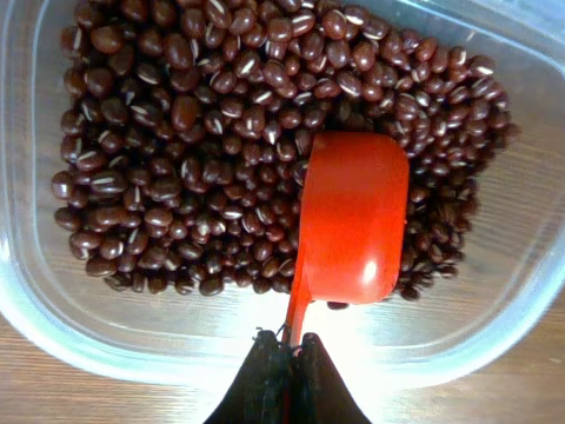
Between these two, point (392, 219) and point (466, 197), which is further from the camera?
point (466, 197)

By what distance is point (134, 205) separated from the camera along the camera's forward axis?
0.104 meters

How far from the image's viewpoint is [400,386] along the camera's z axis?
0.239m

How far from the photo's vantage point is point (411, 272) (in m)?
0.143

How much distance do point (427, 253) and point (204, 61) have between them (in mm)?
101

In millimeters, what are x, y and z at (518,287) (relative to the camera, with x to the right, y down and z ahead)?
(140, 45, 221)

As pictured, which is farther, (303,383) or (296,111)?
(296,111)

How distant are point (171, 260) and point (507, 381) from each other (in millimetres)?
258

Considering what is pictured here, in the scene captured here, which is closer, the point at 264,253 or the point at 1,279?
the point at 1,279

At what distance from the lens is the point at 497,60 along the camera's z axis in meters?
0.160

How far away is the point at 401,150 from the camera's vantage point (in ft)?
0.358

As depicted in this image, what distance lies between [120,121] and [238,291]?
0.111 meters

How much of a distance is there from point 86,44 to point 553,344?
30.8cm

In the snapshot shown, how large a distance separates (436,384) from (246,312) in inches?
5.65

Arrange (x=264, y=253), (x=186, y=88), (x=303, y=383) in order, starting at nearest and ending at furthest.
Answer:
(x=303, y=383)
(x=186, y=88)
(x=264, y=253)

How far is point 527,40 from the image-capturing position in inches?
6.20

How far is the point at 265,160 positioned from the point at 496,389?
254mm

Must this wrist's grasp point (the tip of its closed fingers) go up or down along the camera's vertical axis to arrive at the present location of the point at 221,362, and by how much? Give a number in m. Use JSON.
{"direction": "down", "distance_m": 0.045}

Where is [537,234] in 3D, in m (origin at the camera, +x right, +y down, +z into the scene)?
(0.142, 0.013, 0.207)

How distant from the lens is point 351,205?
9.8 cm

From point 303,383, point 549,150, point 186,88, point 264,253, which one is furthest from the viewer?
point 549,150

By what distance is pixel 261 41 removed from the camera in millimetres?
96

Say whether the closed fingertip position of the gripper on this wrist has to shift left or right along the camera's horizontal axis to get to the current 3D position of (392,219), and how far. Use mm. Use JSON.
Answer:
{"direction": "right", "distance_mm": 26}

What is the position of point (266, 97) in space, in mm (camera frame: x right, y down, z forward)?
(-4, -31, 103)

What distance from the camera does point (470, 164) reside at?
13.1 centimetres

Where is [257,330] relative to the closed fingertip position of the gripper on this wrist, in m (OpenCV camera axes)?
(-0.016, 0.026, 0.103)

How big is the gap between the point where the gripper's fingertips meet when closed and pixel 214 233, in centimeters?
4.4
